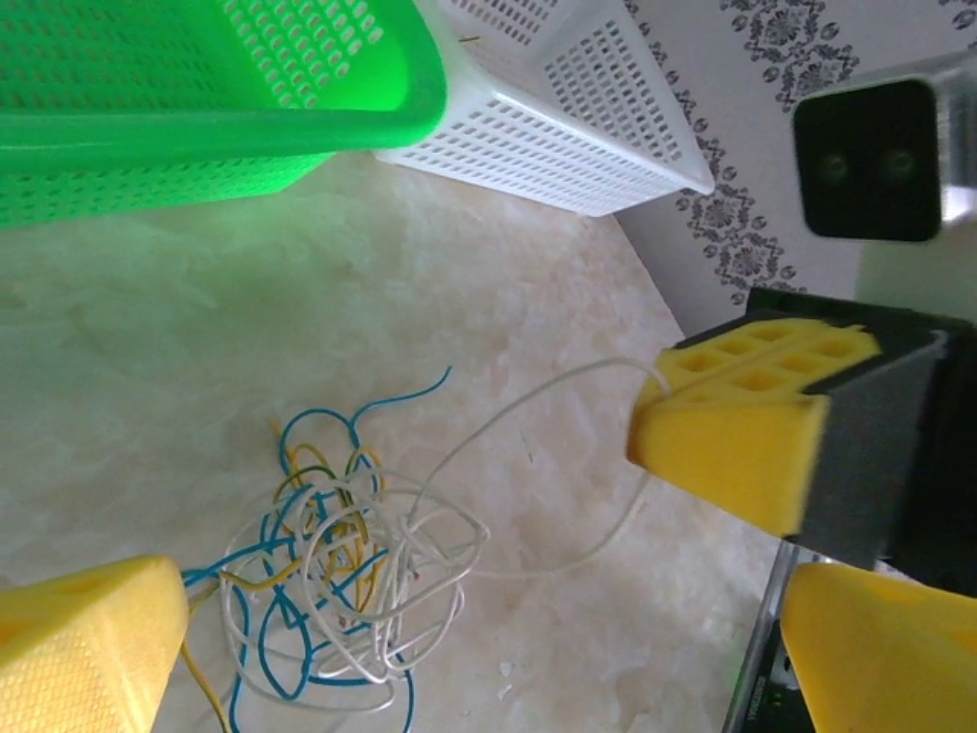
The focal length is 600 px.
Q1. The green plastic basket seen at (96, 121) doesn't move. Which way, right or left, does the white basket seen at (565, 118) need to travel in the image to reach it? Answer in JSON.
A1. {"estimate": "left"}

Q2. If the robot picked up the white basket seen at (565, 118) and carried it to the green plastic basket seen at (96, 121), would that object end up farther from the camera or closer to it than where it started? Answer in JSON.
A2. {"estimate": "closer"}

Q3. With this view, which vertical direction should the gripper go to avoid bumping into the green plastic basket seen at (96, 121)? Answer in JSON.
A3. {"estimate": "down"}

Q4. I need the gripper to get closer to the white basket seen at (565, 118). In the image, should it go down or up? Answer in JSON.
A4. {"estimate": "up"}

